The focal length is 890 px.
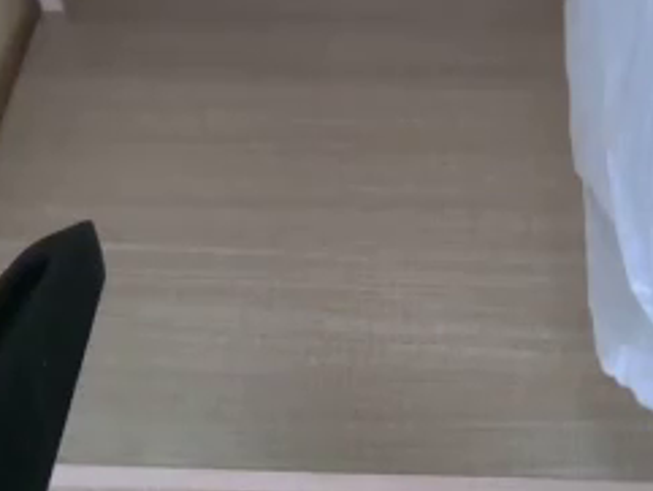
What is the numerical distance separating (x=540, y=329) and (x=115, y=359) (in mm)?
214

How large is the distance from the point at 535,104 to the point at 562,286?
135mm

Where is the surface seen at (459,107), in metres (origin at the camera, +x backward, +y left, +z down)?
(-0.551, -0.080, -0.083)

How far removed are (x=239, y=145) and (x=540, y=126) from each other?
0.180m

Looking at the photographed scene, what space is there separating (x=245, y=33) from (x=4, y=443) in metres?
0.524

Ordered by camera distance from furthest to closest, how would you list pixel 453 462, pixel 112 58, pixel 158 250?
pixel 112 58 → pixel 158 250 → pixel 453 462

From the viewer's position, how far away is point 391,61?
576 mm

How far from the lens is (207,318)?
46.1 cm

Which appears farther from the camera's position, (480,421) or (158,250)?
(158,250)

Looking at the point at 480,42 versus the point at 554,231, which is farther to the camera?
the point at 480,42

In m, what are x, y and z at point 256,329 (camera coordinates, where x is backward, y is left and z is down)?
(-0.457, 0.037, 0.043)

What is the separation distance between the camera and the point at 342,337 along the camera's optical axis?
1.485 feet

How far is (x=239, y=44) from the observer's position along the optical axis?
0.586 m

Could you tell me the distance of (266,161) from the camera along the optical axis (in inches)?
20.73

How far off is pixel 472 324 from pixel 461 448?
0.230ft

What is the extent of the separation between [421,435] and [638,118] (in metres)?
0.178

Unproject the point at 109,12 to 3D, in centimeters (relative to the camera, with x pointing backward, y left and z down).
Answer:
(-60.7, 14.5, -15.3)

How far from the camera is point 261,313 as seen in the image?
0.463m

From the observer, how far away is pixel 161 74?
0.570 metres

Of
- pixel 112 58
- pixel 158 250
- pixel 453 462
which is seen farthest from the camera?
pixel 112 58

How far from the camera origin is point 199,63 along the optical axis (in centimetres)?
57.6

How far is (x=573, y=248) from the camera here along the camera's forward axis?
19.12 inches
